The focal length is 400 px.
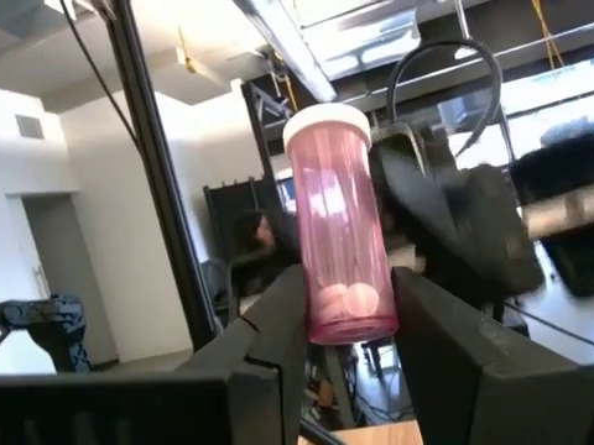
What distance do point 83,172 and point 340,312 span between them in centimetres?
438.5

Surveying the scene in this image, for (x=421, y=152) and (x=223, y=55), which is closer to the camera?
(x=421, y=152)

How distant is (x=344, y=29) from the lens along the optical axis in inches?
134.89

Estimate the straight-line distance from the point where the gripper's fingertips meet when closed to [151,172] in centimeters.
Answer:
52.0

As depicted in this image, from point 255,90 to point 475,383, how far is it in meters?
4.046

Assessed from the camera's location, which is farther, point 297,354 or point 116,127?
point 116,127

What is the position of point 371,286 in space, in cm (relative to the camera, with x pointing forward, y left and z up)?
(9.1, -1.7, -1.4)

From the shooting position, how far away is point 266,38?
3.014 metres

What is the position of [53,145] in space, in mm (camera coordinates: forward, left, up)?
(3896, 2278, 728)

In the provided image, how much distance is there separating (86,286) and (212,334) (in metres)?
3.821

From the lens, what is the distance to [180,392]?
0.035 metres

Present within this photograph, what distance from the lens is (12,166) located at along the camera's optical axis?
3464mm

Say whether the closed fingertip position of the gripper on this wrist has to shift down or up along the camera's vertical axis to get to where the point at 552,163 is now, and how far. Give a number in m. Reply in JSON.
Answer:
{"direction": "up", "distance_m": 0.043}

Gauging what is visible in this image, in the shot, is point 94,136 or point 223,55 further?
point 94,136

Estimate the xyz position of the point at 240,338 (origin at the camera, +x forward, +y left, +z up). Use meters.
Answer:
(0.069, 0.009, -0.019)

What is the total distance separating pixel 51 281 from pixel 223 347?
13.796 feet

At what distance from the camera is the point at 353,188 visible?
10.5cm

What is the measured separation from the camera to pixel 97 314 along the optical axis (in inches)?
153.56

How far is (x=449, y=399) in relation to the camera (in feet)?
0.224

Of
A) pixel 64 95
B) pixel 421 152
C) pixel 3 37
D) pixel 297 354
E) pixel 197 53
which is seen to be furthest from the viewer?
pixel 64 95

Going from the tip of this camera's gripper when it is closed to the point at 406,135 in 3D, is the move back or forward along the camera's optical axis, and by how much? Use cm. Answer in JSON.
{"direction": "forward", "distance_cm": 9.5}

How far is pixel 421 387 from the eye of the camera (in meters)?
0.081

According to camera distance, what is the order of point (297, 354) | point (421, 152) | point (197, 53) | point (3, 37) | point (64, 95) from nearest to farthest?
point (297, 354) → point (421, 152) → point (3, 37) → point (197, 53) → point (64, 95)

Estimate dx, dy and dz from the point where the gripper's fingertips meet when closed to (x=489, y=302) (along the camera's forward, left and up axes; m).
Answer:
(0.025, -0.049, -0.009)

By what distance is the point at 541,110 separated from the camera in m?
3.599

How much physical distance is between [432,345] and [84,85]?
427.7 centimetres

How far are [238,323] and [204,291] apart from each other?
21.04 inches
